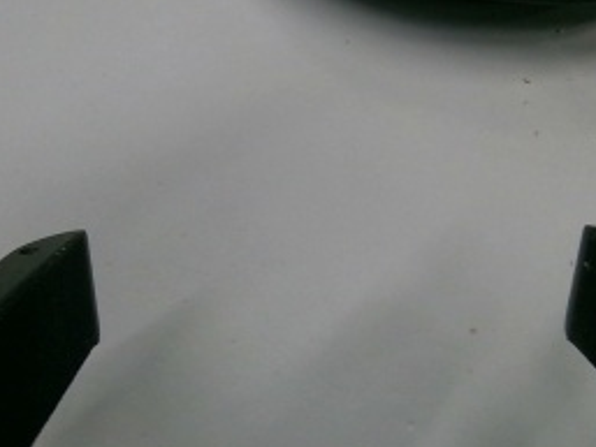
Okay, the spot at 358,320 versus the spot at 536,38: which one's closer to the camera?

The spot at 358,320

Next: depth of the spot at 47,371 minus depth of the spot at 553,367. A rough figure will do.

-5 cm

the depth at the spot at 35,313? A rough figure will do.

7 cm

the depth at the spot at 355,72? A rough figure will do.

17 cm

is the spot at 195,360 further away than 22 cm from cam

No

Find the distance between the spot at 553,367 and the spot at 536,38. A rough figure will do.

12 cm

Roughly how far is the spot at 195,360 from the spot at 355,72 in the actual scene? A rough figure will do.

11 cm

